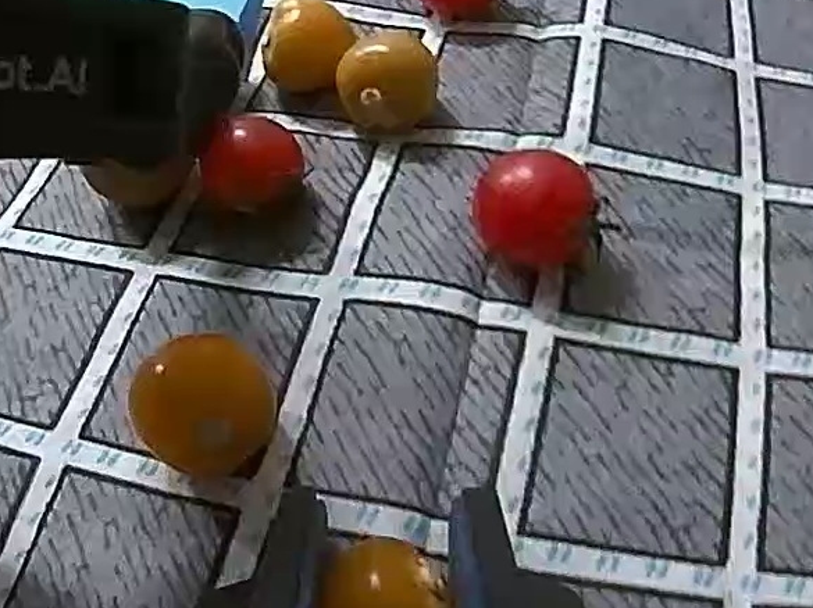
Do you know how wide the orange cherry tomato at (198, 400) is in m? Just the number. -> 0.022
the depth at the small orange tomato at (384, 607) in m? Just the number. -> 0.106
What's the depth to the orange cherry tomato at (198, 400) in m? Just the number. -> 0.128
